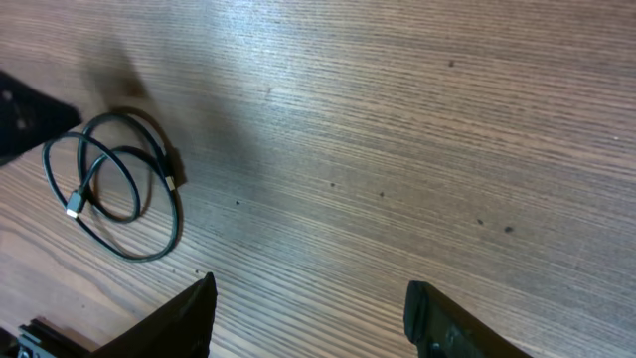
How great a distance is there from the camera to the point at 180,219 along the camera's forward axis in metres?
0.30

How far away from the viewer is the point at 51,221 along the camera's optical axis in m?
0.39

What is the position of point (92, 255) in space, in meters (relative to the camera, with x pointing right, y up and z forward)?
(-0.256, -0.088, 0.368)

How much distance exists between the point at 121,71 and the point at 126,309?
26.1 centimetres

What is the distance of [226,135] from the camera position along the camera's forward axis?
0.27 m

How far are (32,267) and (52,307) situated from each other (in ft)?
0.20

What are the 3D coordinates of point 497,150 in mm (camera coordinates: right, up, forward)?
(112, 17, 196)

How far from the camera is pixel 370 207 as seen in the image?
233 millimetres

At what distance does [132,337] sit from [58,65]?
0.38 meters

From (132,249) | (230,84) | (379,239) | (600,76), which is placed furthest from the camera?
(132,249)

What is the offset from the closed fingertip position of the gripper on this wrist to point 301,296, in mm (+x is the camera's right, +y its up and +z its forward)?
(-11, -65, 176)

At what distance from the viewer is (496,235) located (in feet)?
0.67

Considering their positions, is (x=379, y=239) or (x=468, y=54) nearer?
(x=468, y=54)

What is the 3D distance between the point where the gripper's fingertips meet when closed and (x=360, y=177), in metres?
0.14

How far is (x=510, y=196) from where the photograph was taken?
198mm

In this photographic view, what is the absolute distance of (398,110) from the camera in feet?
0.70

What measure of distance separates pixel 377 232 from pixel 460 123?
93 mm

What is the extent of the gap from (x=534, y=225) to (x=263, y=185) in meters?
0.19

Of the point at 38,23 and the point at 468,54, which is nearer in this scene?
the point at 468,54

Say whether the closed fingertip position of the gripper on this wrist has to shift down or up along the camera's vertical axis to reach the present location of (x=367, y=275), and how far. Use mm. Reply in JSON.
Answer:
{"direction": "down", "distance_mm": 39}

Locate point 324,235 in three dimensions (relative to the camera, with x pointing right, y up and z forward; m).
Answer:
(0.008, -0.044, 0.251)

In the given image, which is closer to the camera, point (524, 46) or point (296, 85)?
point (524, 46)

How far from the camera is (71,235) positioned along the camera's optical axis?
37.6cm

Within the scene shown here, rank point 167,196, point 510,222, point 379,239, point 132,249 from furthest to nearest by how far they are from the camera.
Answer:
point 132,249 → point 167,196 → point 379,239 → point 510,222

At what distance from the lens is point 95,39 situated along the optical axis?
0.30 m

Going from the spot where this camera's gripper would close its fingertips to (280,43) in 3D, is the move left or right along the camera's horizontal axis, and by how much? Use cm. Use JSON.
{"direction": "left", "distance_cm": 2.4}

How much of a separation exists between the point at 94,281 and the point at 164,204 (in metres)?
0.17
